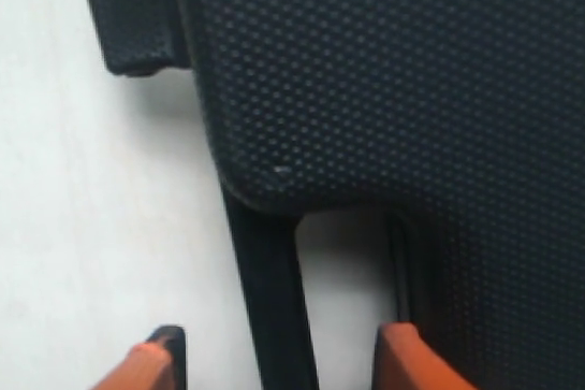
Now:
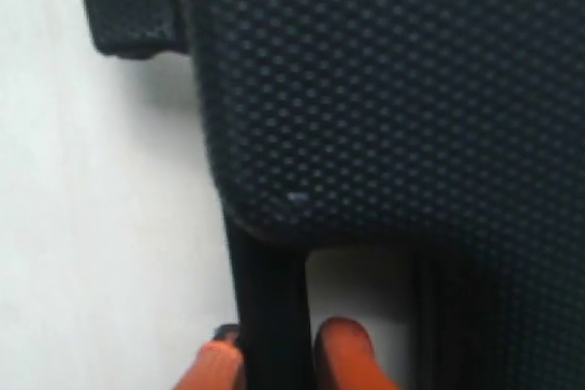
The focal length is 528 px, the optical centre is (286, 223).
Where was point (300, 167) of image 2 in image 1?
[282, 145]
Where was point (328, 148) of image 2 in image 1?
[305, 129]
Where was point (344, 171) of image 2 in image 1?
[318, 146]
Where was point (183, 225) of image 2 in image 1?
[178, 222]
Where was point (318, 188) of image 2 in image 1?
[298, 162]
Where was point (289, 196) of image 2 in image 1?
[275, 169]
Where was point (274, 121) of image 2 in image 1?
[260, 111]
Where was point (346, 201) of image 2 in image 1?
[321, 170]
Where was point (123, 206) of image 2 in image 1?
[124, 208]
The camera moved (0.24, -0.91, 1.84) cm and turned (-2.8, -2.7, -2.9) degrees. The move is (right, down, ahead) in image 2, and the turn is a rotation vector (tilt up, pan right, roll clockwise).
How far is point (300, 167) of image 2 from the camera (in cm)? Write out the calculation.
Same point in image 1: (282, 145)
Lens distortion: small
With the camera's turn undone = (282, 145) rotated by (2.8, 2.7, 2.9) degrees = (312, 119)
Shift in y = 119 - 167 = -48 px
Pixels from centre = 119 - 223 = -104 px
Depth = (focal length · move down - pixels from centre · move ahead) / shift = (528 · (-0.91) - (-104) · 1.84) / (-48) = (-480.48 - (-191.36)) / (-48) = -289.12 / (-48) = 6.0 cm
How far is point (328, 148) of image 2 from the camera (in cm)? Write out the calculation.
Same point in image 1: (305, 129)
Lens distortion: small
With the camera's turn undone = (305, 129) rotated by (2.8, 2.7, 2.9) degrees = (336, 104)
Shift in y = 104 - 148 = -44 px
Pixels from centre = 104 - 223 = -119 px
Depth = (focal length · move down - pixels from centre · move ahead) / shift = (528 · (-0.91) - (-119) · 1.84) / (-44) = (-480.48 - (-218.96)) / (-44) = -261.52 / (-44) = 5.9 cm
